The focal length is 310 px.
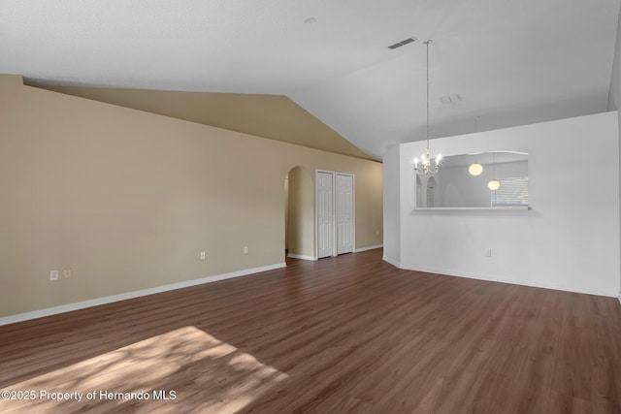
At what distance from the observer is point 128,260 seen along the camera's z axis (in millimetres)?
4316

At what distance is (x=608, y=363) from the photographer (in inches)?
95.3

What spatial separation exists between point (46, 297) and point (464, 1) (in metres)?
5.58

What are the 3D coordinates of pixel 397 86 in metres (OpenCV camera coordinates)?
(1.51, -2.09, 5.41)

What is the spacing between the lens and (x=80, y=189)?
3887mm

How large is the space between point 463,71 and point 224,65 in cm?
352

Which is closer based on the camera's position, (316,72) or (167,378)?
(167,378)

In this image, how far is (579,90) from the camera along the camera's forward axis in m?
4.78

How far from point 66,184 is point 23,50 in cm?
154

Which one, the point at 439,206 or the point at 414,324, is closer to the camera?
the point at 414,324

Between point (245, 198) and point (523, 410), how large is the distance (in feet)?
16.2

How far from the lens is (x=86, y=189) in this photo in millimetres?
3941

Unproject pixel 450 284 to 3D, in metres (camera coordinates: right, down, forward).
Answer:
(2.21, 1.22, 4.90)

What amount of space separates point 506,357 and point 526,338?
0.55 m

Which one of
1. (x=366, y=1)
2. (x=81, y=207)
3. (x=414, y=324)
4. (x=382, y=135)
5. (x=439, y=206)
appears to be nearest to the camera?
(x=366, y=1)

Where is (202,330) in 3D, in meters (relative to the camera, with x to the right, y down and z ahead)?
(-1.10, 1.25, 3.16)

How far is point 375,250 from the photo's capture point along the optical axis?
8.79 metres

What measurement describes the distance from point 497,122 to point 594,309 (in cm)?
357

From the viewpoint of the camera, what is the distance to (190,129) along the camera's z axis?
16.6 feet

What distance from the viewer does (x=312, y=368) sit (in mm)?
2355

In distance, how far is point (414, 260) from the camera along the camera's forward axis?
600 cm

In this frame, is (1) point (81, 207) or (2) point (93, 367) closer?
(2) point (93, 367)

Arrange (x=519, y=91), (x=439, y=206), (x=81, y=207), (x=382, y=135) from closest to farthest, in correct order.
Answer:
(x=81, y=207) < (x=519, y=91) < (x=382, y=135) < (x=439, y=206)
